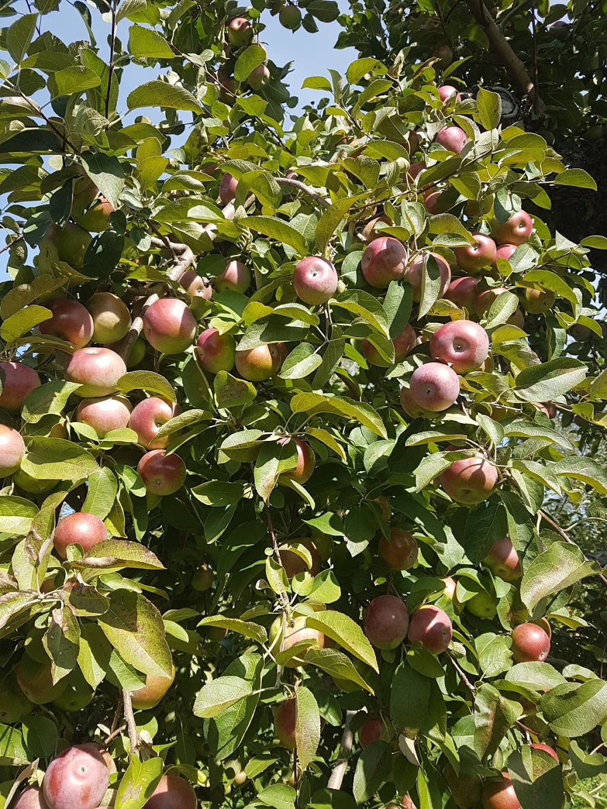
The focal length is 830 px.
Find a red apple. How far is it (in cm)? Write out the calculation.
Pixel: (460, 345)
Opposite edges: (431, 339), (488, 350)
Apparent size = sqrt((488 - 431)^2 + (350 - 339)^2) = 58 px
Real size: about 7.0 cm
Distance = focal length * real size / apparent size = 830 * 7.0 / 58 = 100.2 cm
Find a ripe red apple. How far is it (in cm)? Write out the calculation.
Pixel: (95, 371)
Opposite edges: (64, 374), (125, 368)
Apparent size = sqrt((125 - 64)^2 + (374 - 368)^2) = 61 px
Real size: about 7.3 cm
Distance = focal length * real size / apparent size = 830 * 7.3 / 61 = 99.3 cm
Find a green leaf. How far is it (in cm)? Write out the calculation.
Pixel: (162, 97)
Opposite edges: (128, 94), (197, 102)
Apparent size = sqrt((197 - 128)^2 + (102 - 94)^2) = 69 px
Real size: about 8.1 cm
Distance = focal length * real size / apparent size = 830 * 8.1 / 69 = 97.4 cm
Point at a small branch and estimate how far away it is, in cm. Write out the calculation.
Pixel: (342, 754)
Opposite edges: (334, 789), (352, 710)
Apparent size = sqrt((352 - 334)^2 + (789 - 710)^2) = 81 px
Real size: about 13.1 cm
Distance = focal length * real size / apparent size = 830 * 13.1 / 81 = 134.2 cm
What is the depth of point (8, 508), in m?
0.866
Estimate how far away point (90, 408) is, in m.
0.977
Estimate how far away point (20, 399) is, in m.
0.941
